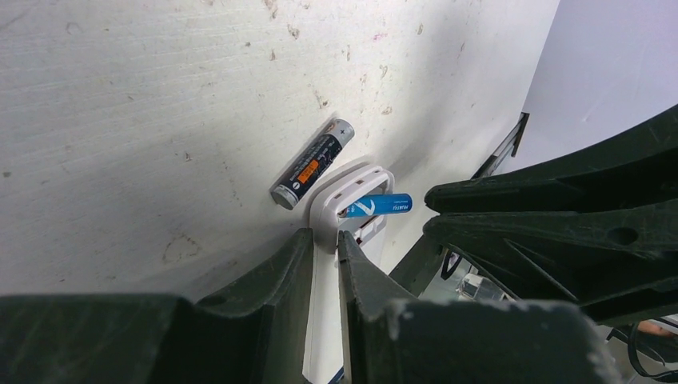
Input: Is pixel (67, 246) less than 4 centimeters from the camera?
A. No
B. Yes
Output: A.
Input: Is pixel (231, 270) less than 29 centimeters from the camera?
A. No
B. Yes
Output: B.
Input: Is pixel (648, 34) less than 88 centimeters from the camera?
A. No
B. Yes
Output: B.
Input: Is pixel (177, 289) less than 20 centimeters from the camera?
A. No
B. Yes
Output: B.
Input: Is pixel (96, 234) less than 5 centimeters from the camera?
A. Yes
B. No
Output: B.
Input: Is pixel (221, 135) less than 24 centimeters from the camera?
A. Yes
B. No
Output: A.
